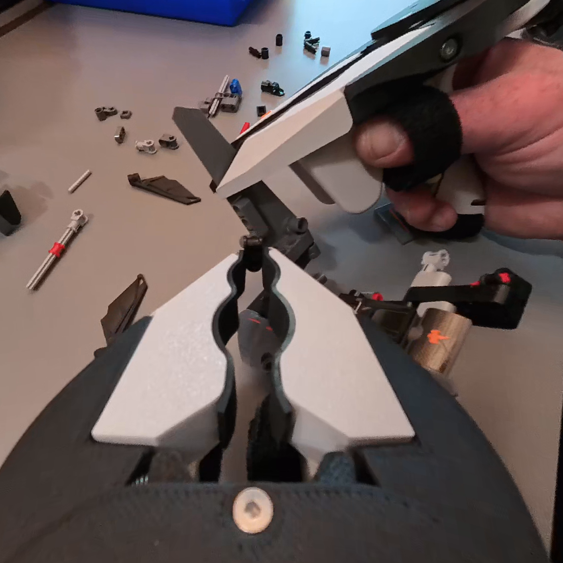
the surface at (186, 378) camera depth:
7.3 centimetres
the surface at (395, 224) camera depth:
22.3 centimetres
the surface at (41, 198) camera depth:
22.9 centimetres
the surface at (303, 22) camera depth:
36.4 centimetres
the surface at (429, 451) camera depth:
6.3 centimetres
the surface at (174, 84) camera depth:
30.4 centimetres
